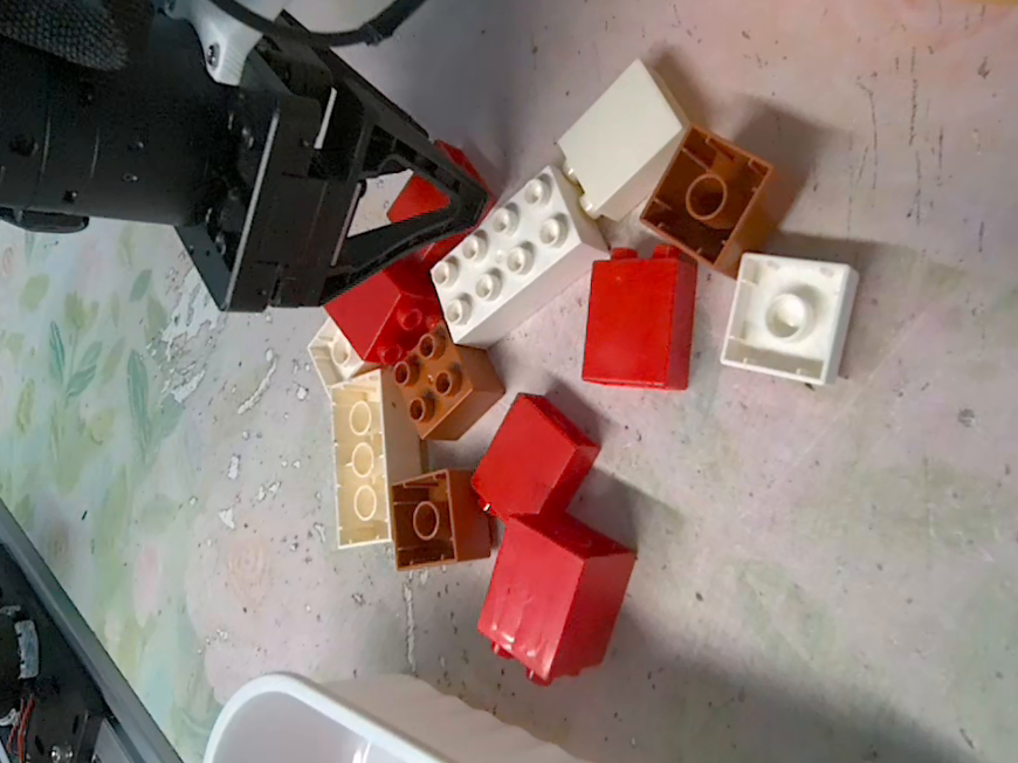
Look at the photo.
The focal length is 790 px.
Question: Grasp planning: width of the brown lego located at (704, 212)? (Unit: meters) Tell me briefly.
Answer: For the brown lego located at (704, 212), the width is 0.036 meters.

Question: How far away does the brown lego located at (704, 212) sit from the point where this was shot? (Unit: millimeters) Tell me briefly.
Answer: The brown lego located at (704, 212) is at a depth of 246 millimeters.

